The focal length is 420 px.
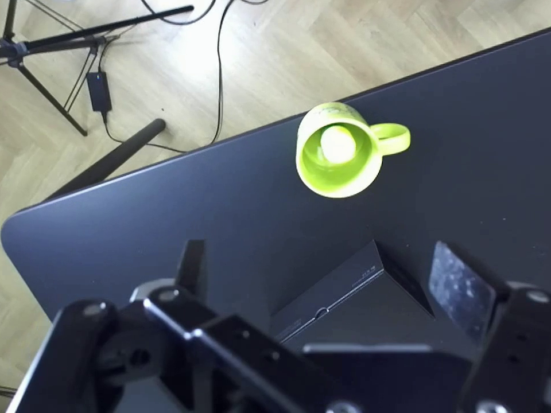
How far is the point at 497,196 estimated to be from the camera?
21.84 inches

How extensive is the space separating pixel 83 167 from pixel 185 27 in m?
0.583

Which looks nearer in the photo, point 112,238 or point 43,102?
point 112,238

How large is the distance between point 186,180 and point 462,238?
37.8 centimetres

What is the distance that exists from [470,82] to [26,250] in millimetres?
655

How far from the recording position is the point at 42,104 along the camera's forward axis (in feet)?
4.286

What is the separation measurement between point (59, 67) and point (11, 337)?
121.2cm

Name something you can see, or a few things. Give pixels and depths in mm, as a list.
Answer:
- mug [333, 186]: 466 mm

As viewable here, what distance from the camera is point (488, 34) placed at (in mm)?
1160

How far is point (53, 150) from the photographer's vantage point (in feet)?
4.489

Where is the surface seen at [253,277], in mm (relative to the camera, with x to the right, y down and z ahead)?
(-34, 106, 625)

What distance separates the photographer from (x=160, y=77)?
125.1cm

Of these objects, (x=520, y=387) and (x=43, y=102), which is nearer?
(x=520, y=387)

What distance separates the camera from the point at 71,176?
4.604ft

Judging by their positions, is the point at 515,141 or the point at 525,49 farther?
the point at 515,141

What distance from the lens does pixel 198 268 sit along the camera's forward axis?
130mm

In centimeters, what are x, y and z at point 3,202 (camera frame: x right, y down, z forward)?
(-99.0, -1.6, 146.3)

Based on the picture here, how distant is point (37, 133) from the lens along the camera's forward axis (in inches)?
53.11
